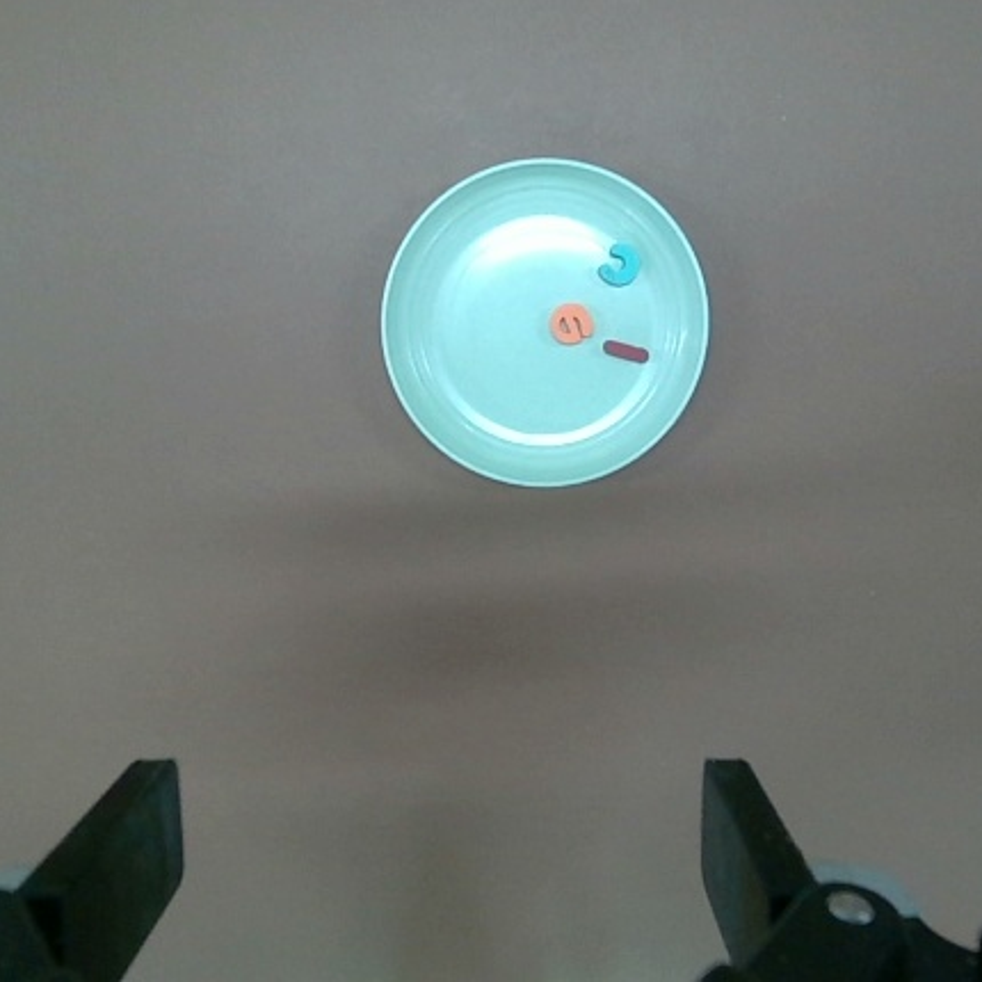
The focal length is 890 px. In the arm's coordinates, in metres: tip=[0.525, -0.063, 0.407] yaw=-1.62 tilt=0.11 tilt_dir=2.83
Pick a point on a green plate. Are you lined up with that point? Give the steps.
Green plate: pixel (530, 409)
Where the gripper would land: (502, 416)
Gap right in the image: about 0.018 m
Gap up in the image: about 0.004 m
Image right, in the arm's axes = (cos(yaw), sin(yaw)) = (cos(-1.62), sin(-1.62)) = (-0.049, -0.999)
Image up, in the arm's axes = (-sin(yaw), cos(yaw)) = (0.999, -0.049)
Move = gap right * image right + gap up * image up = 0.018 * (-0.049, -0.999) + 0.004 * (0.999, -0.049) = (0.003, -0.018) m
New position = tip + move = (0.525, -0.063) + (0.003, -0.018) = (0.528, -0.081) m
Length of the move = sqrt(0.003^2 + (-0.018)^2) = 0.018 m
Lined up (within 0.02 m)? 0.018 < 0.02, so yes
